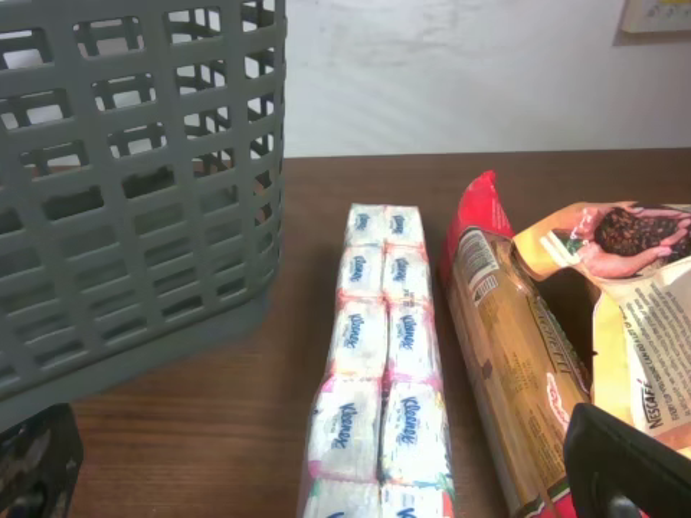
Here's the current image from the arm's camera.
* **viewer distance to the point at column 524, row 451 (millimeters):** 230
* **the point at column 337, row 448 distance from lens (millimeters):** 196
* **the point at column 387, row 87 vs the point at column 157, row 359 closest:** point at column 157, row 359
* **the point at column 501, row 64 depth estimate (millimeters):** 559
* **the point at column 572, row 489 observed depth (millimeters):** 94
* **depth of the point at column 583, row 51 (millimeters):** 554
